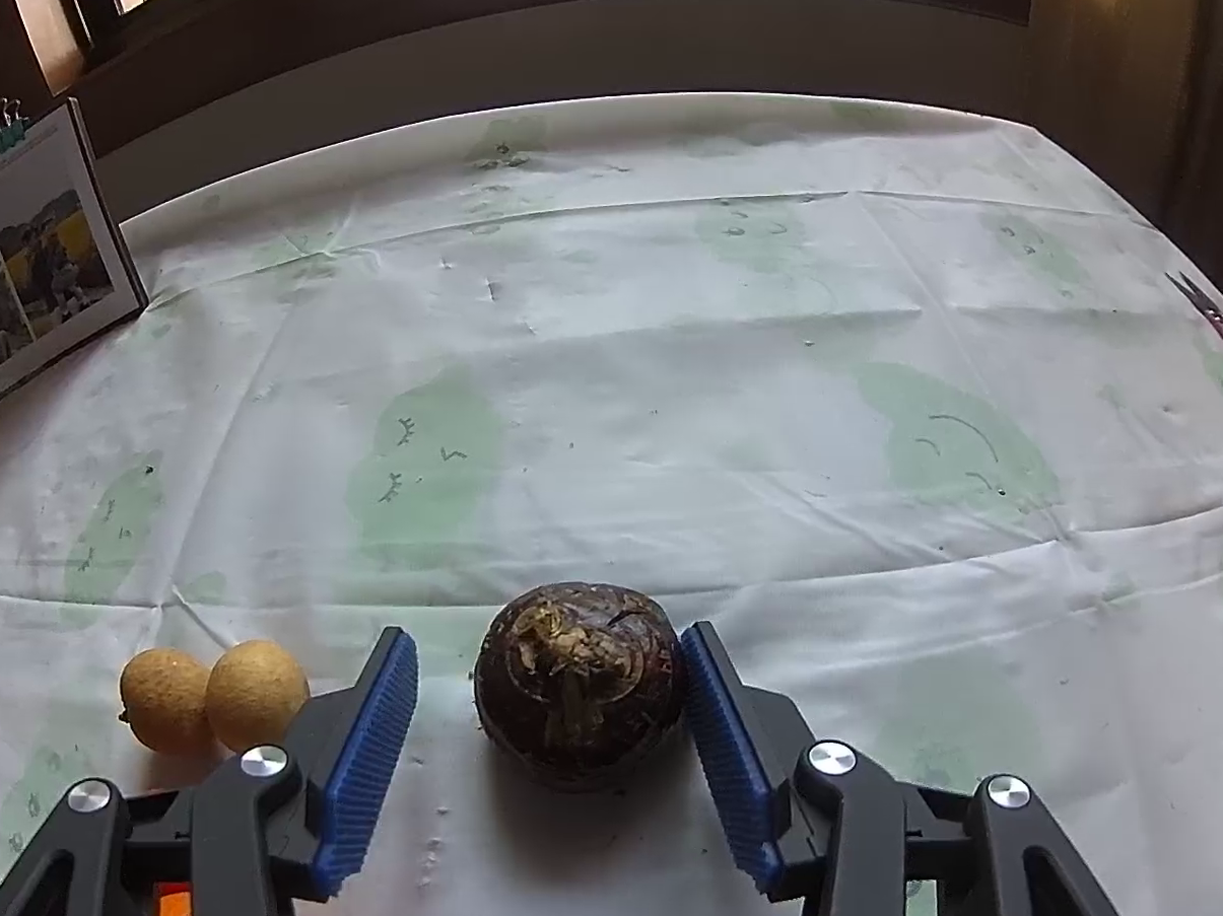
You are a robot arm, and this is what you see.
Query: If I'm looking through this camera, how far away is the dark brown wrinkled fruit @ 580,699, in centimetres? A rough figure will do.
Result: Depth: 10 cm.
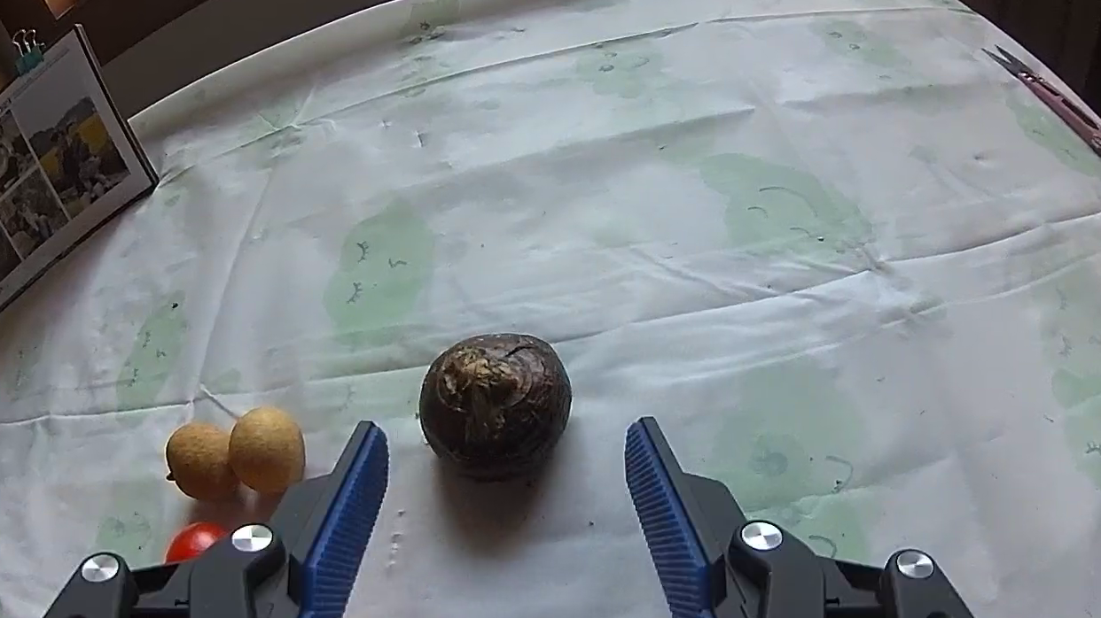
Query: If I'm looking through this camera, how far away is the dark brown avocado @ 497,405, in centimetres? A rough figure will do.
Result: Depth: 13 cm.
